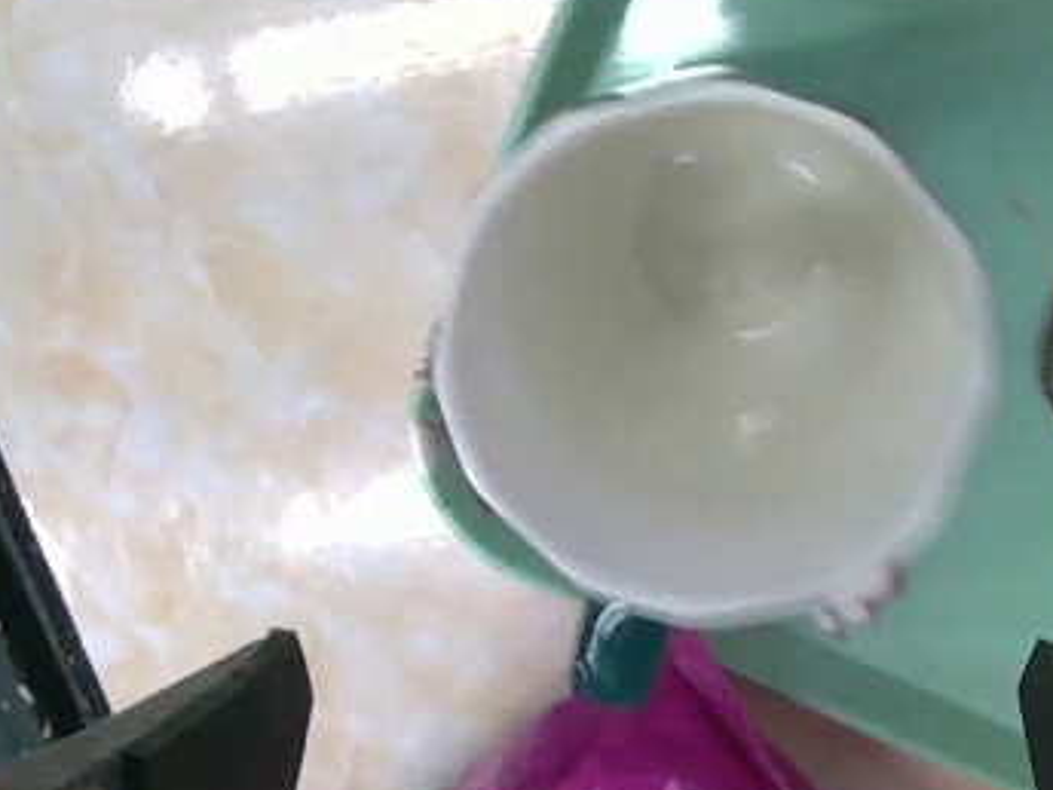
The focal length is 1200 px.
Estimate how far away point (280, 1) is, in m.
0.271
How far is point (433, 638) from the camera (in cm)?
33.5
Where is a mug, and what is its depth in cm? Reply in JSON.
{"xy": [659, 433], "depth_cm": 22.6}
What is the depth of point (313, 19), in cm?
27.2
